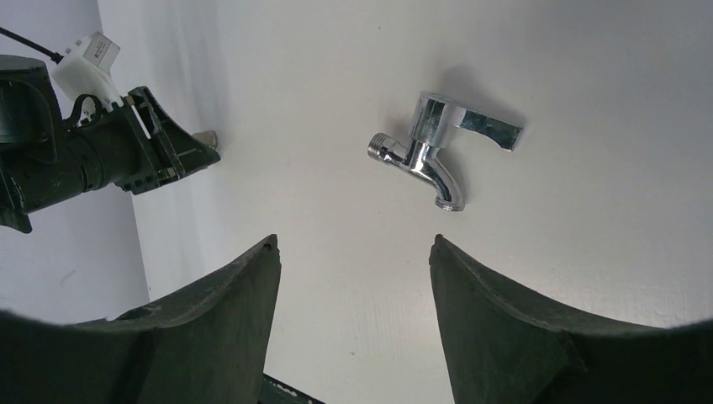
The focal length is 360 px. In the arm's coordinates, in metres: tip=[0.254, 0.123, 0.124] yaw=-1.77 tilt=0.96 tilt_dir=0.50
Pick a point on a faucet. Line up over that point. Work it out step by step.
Faucet: pixel (441, 113)
Going straight down, the gripper lands at: (479, 199)
Error right in the image: about -0.019 m
Error up in the image: about 0.054 m
Image right, in the arm's axes = (cos(yaw), sin(yaw)) = (cos(-1.77), sin(-1.77)) = (-0.198, -0.980)
Image up, in the arm's axes = (-sin(yaw), cos(yaw)) = (0.980, -0.198)
Move = error right * image right + error up * image up = -0.019 * (-0.198, -0.980) + 0.054 * (0.980, -0.198) = (0.057, 0.008) m
Target = tip + move = (0.254, 0.123) + (0.057, 0.008) = (0.311, 0.131) m
Length of the move = sqrt(0.057^2 + 0.008^2) = 0.058 m
Lined up before the move (within 0.02 m)? 0.058 >= 0.02, so no
